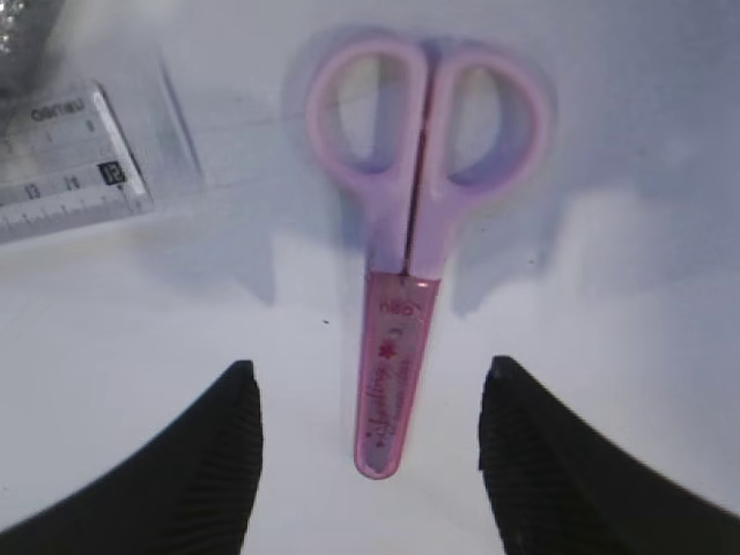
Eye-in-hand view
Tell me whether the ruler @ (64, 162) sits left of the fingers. Yep.
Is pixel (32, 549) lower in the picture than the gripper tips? Yep.
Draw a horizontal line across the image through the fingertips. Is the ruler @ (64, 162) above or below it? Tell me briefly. In the image, the ruler @ (64, 162) is above the fingertips.
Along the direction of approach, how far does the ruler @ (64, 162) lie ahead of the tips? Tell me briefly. Looking down the gripper's axis, the fingertips are behind the ruler @ (64, 162) by 1.0 in.
